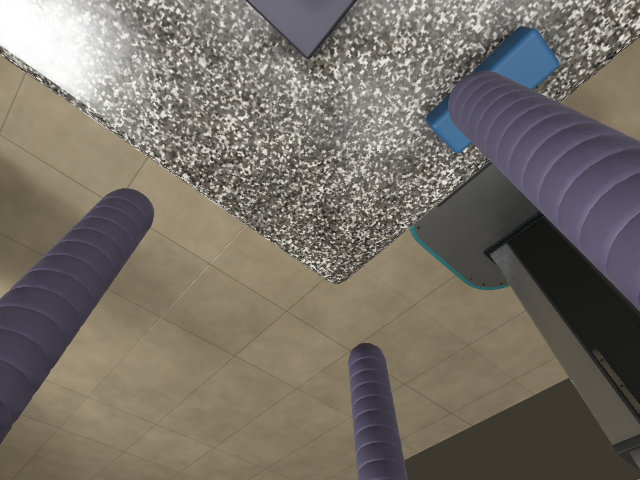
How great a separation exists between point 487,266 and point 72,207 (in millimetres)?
1467

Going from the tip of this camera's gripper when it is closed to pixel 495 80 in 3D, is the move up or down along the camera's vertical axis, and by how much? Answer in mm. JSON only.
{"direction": "up", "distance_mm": 37}

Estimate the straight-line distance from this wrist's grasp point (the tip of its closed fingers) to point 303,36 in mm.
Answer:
171

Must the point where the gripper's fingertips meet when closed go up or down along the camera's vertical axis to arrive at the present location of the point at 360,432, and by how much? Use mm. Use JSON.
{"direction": "down", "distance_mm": 72}

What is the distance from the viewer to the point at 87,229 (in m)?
0.102

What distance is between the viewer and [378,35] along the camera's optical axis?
261 millimetres

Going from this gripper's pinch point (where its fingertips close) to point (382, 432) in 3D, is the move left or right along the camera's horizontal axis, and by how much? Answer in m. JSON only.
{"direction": "right", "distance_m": 0.022}

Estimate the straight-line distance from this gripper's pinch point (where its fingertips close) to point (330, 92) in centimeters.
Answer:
17.7

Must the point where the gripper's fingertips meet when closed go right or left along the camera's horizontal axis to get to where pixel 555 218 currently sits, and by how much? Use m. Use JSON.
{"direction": "right", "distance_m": 0.038}

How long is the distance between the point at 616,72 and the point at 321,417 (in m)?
2.022

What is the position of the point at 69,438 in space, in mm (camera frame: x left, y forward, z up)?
(1493, 2245, -1183)

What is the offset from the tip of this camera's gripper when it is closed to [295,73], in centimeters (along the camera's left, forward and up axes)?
(1.8, 13.3, 11.9)

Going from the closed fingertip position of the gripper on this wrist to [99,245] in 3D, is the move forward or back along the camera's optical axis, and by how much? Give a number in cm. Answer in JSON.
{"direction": "back", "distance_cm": 4.1}

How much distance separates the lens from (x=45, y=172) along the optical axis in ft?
4.262

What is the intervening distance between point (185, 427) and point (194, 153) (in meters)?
2.312

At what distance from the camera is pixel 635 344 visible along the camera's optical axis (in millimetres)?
740

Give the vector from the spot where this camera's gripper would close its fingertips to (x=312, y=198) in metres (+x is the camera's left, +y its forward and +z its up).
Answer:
(0.007, 0.190, 0.034)

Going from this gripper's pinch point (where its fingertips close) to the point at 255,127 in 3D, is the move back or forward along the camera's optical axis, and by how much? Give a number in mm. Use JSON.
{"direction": "forward", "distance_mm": 155}

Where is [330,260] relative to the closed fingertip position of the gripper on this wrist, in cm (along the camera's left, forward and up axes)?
(-1.0, 22.8, -2.2)

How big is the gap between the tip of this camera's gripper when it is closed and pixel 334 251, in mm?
223
